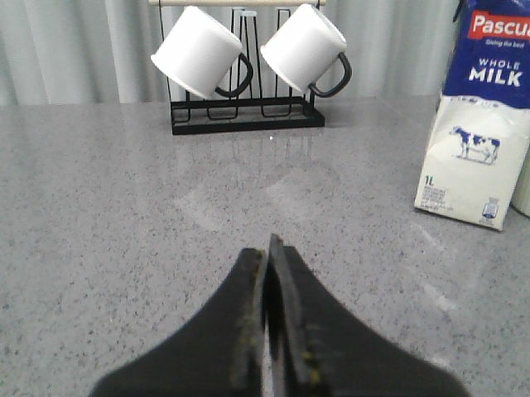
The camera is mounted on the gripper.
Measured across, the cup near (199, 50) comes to 120 millimeters.
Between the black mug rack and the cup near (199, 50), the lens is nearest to the cup.
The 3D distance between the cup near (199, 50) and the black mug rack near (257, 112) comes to 181 millimeters.
